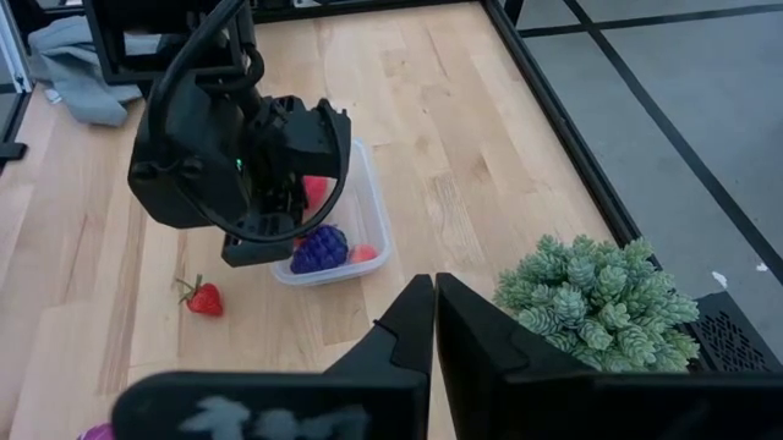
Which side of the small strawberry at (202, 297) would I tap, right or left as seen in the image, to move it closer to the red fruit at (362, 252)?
left
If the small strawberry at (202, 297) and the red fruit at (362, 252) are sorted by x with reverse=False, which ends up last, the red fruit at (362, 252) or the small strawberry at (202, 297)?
the red fruit
